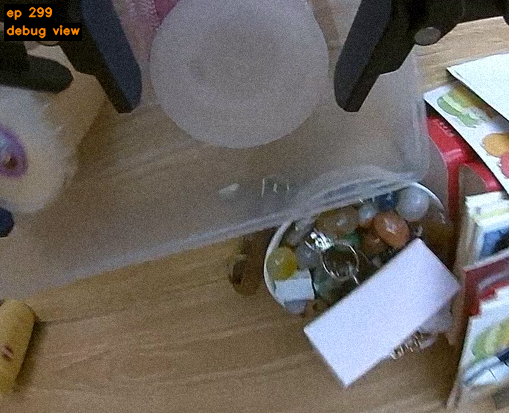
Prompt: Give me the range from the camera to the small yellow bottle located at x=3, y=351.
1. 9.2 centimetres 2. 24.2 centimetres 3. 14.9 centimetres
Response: 2. 24.2 centimetres

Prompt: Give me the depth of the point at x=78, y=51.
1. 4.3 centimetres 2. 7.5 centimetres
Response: 2. 7.5 centimetres

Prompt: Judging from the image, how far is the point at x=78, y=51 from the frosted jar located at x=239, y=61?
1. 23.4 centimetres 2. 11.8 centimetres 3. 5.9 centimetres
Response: 3. 5.9 centimetres

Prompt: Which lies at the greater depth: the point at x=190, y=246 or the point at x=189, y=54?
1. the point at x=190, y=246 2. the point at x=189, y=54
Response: 1. the point at x=190, y=246

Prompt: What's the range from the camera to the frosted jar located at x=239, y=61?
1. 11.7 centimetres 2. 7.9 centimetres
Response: 1. 11.7 centimetres

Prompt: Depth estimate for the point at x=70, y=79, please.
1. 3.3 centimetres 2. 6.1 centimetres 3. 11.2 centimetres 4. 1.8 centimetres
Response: 3. 11.2 centimetres

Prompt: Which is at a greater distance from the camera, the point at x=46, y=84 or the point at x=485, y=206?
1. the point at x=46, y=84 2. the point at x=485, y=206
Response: 2. the point at x=485, y=206

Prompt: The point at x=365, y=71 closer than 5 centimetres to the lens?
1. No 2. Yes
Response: 1. No

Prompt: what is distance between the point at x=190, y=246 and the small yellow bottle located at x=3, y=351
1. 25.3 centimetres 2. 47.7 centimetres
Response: 1. 25.3 centimetres

